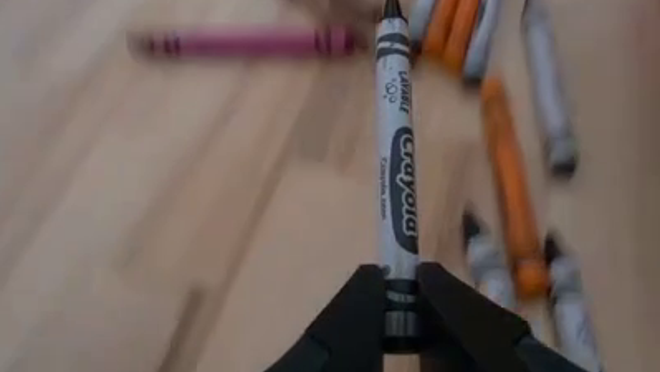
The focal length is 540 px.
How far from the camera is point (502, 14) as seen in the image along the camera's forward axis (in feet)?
0.73

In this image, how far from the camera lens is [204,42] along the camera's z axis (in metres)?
0.22

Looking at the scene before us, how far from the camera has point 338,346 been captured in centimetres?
6.9

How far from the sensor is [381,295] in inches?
3.45

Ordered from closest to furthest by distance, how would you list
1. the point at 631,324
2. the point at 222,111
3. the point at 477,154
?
the point at 631,324 → the point at 477,154 → the point at 222,111

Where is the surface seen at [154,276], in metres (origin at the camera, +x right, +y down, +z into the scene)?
(-0.053, 0.028, 0.166)

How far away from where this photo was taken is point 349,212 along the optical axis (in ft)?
0.57

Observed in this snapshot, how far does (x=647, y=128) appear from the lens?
7.19 inches

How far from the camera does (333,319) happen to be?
0.254 feet

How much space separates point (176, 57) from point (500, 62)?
0.425 ft

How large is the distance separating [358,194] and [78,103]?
4.58 inches

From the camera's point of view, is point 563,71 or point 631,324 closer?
point 631,324

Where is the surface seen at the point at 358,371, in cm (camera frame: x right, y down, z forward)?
(0.3, 2.2, 6.3)

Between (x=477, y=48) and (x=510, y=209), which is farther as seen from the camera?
(x=477, y=48)

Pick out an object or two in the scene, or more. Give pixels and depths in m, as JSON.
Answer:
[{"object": "grey crayon", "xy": [397, 171], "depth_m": 0.119}, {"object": "loose crayons", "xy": [513, 164], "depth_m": 0.171}]

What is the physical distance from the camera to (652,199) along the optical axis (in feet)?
0.55

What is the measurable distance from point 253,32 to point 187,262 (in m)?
0.10

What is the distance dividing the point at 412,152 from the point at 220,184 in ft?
0.27
